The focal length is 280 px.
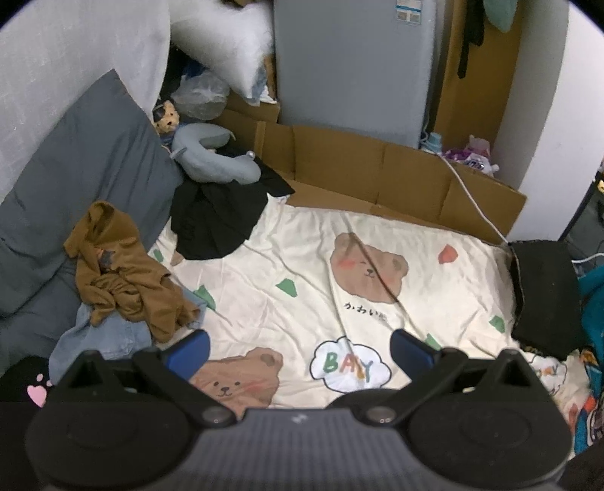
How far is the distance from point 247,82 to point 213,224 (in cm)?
43.1

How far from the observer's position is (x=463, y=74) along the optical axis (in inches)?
24.72

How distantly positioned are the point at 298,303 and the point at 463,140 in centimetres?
84.8

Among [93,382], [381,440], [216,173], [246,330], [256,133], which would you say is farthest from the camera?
[256,133]

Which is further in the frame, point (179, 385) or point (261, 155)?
point (261, 155)

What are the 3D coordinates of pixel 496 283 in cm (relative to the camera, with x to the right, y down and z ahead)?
(53.9, 5.6, 62.2)

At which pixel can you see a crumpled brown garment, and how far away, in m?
(125, 276), 0.479 m

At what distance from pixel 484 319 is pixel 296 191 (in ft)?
2.284

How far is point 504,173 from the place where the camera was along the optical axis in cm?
67.5

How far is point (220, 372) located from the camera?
0.504 m

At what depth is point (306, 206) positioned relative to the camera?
851 millimetres

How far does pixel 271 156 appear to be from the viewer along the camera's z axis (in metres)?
0.904

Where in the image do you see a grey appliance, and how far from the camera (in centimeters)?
(351, 64), 60.6 centimeters

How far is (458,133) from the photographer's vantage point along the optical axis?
0.816 metres

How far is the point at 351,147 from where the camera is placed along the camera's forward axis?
2.491ft

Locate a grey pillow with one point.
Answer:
(64, 189)

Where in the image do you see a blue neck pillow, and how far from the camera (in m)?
(211, 159), 0.692 m

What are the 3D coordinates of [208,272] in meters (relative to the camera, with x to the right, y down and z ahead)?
(-0.230, 0.025, 0.660)

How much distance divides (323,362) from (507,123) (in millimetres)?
938

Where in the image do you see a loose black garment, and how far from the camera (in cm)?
[215,223], 70.0 cm

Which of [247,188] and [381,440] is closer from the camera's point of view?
[381,440]

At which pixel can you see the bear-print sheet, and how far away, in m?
[302, 280], 0.656 m

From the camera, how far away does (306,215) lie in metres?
0.802
